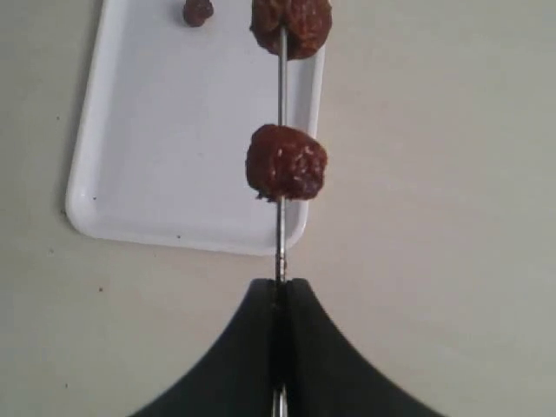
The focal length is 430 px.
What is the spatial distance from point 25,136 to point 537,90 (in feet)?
1.329

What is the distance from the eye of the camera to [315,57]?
13.18 inches

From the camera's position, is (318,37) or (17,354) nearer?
(318,37)

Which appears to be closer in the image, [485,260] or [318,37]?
[318,37]

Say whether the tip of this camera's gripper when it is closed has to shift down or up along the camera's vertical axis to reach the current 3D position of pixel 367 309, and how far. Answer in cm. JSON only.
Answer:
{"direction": "down", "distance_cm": 5.0}

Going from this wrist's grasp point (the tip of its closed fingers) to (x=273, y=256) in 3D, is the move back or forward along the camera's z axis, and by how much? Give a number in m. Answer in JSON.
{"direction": "forward", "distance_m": 0.199}

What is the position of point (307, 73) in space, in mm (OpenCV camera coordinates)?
(24, -92, 335)

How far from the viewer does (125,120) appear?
35.5 centimetres

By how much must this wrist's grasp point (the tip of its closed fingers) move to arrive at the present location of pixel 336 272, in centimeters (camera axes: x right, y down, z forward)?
(4.2, 2.5, 19.0)

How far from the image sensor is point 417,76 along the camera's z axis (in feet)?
1.056

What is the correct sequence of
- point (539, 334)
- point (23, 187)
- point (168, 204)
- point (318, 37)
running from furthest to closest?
point (23, 187) → point (168, 204) → point (539, 334) → point (318, 37)

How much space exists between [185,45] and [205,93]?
47 mm

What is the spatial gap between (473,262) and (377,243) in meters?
0.064

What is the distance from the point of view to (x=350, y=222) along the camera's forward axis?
31.3 centimetres

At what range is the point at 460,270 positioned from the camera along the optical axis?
11.67 inches

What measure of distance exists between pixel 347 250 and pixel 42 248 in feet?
0.806

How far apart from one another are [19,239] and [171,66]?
0.190 metres

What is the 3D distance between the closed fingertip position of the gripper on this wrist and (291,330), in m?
0.030

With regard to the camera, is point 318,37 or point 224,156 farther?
point 224,156

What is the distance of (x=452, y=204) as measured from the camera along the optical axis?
0.304 metres

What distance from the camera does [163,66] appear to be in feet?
1.171

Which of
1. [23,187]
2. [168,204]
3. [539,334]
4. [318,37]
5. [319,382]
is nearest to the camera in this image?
[319,382]

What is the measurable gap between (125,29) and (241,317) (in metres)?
0.344

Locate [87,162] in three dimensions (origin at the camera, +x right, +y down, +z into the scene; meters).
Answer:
(-0.154, -0.023, 0.351)

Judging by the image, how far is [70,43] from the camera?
37.8cm

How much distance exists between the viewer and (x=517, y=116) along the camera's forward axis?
1.003 feet

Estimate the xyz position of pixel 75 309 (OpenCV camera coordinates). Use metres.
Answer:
(-0.158, 0.093, 0.339)
